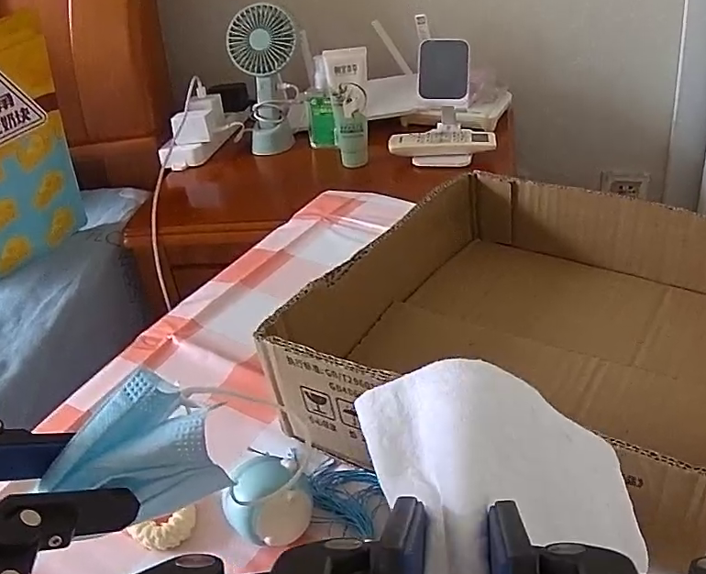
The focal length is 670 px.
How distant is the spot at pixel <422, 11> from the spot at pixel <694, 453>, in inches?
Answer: 34.5
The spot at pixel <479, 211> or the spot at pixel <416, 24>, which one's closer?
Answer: spot at pixel <479, 211>
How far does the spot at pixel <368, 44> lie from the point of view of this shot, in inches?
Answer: 41.9
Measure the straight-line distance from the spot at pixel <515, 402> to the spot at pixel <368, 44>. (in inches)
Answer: 39.3
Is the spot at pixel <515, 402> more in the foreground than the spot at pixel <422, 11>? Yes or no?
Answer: Yes
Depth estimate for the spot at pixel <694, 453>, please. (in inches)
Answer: 12.9
